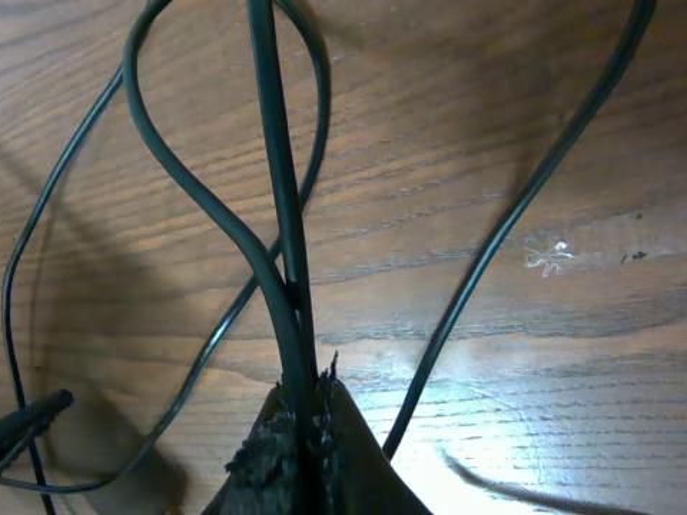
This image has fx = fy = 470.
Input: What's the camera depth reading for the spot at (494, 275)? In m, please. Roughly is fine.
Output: ~0.17 m
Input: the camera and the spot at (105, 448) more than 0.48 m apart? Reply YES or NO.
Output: NO
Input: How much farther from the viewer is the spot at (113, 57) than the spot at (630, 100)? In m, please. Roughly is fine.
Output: ~0.07 m
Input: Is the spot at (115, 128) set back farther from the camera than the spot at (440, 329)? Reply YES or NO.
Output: YES
